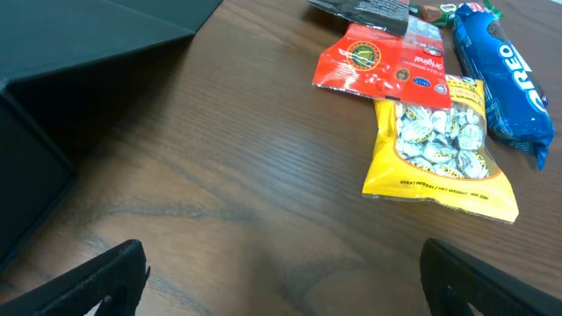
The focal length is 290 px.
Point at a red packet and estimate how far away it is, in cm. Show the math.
Position in the image: (379, 65)
Opposite edges: (329, 47), (444, 65)
Size in the image = √((444 - 329)² + (65 - 47)²) = 116 px
Actual size ≈ 10.1 cm
Distance from the camera = focal length × actual size / size in the image = 290 × 10.1 / 116 = 25.2 cm
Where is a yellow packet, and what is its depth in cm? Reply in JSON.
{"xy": [434, 165], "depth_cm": 19.8}
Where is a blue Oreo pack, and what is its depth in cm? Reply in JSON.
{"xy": [493, 62], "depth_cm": 27.6}
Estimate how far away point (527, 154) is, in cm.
26.8
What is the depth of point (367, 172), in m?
0.227
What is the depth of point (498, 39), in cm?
28.4
